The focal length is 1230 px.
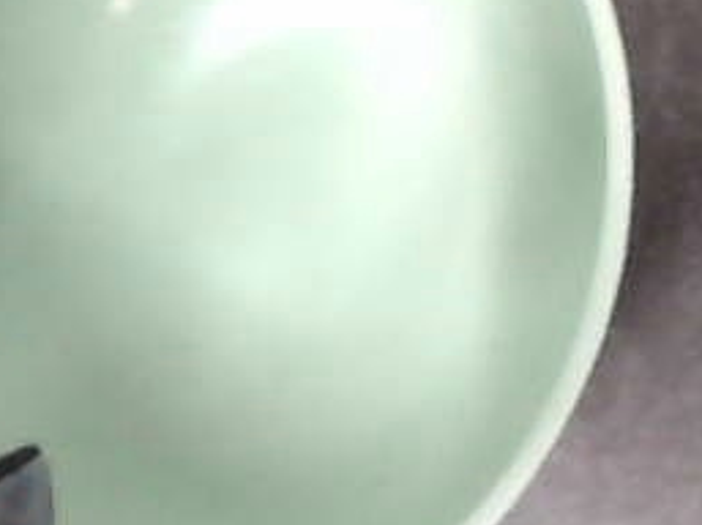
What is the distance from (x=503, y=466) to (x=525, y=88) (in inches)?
2.85

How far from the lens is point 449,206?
21.6 centimetres

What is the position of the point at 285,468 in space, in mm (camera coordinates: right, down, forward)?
(-11, 36, 215)

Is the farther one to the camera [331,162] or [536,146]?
[331,162]

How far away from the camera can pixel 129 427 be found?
0.227 m

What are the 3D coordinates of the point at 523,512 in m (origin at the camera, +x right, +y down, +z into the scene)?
(0.029, 0.043, 0.208)

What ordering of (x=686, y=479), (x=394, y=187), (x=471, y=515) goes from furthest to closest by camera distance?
(x=394, y=187)
(x=686, y=479)
(x=471, y=515)

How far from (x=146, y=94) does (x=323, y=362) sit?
61 millimetres

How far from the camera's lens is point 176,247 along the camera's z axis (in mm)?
235

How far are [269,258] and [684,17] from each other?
0.086 meters

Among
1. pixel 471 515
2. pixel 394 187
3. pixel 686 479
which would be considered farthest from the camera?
pixel 394 187

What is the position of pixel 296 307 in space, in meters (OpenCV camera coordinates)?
(-0.010, 0.008, 0.226)

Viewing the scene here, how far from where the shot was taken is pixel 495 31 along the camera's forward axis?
20.1cm

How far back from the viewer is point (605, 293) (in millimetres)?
152

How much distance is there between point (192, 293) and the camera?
23.3cm

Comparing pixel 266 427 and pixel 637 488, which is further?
pixel 266 427

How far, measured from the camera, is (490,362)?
7.89 inches

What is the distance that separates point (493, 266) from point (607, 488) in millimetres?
42

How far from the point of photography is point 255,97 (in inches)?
9.08

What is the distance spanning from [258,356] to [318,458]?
0.97 inches

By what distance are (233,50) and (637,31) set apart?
2.94 inches

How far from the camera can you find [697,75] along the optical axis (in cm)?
20.1
